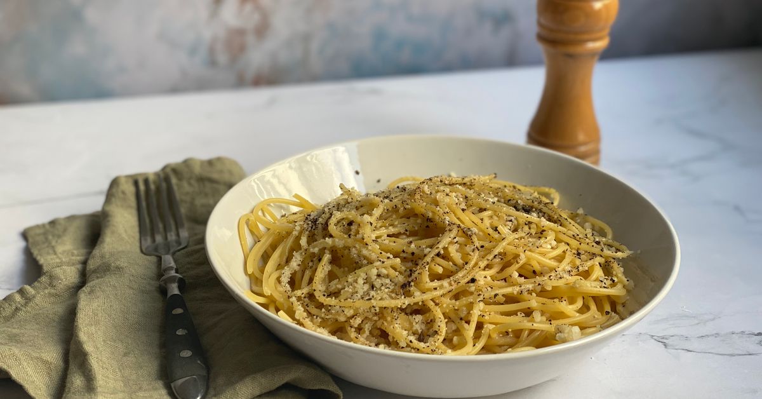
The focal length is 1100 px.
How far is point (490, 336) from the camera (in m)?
0.50
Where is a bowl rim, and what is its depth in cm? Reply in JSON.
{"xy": [452, 359], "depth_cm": 44.0}
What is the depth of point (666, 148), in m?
0.78
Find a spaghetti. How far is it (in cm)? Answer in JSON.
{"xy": [437, 266], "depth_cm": 51.2}
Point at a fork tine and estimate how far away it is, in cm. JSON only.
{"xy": [178, 213], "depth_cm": 60.9}
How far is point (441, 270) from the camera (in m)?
0.51
